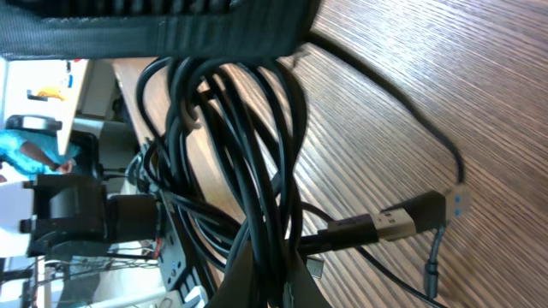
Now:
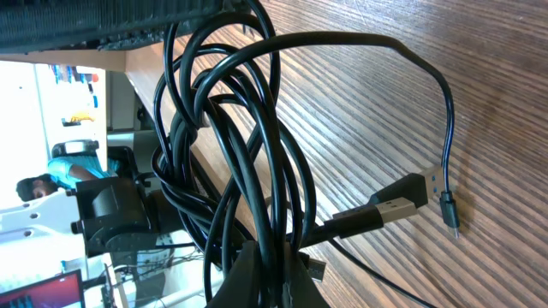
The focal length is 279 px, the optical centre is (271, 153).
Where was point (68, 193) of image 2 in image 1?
[24, 185]
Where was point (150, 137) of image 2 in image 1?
[121, 129]
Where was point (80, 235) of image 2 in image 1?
[27, 235]
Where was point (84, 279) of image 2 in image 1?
[6, 269]
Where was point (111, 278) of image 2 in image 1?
[39, 273]
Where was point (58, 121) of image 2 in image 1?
[23, 93]
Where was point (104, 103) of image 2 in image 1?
[79, 86]
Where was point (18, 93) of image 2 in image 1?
out of view
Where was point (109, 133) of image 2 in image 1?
[77, 116]
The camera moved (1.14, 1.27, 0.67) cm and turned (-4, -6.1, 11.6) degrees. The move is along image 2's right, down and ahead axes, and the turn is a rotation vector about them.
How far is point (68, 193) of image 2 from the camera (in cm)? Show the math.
Match in image 1: (24, 185)
Lens distortion: small
Without the rotation = (24, 185) rotated by (4, 6.1, -11.6) degrees = (83, 205)
Disparity in x = 83 - 68 = 15 px
Pixels from centre = 83 - 271 = -188 px
Depth = (focal length * move right - pixels from centre * move ahead) / disparity = (279 * 1.14 - (-188) * 0.67) / 15 = (318.06 - (-125.96)) / 15 = 444.02 / 15 = 29.6 cm
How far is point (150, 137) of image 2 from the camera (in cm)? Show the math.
Match in image 1: (121, 129)
Lens distortion: small
Without the rotation = (121, 129) rotated by (4, 6.1, -11.6) degrees = (153, 138)
Disparity in x = 153 - 150 = 3 px, too small to triangulate
Estimated depth: about 235.0 cm
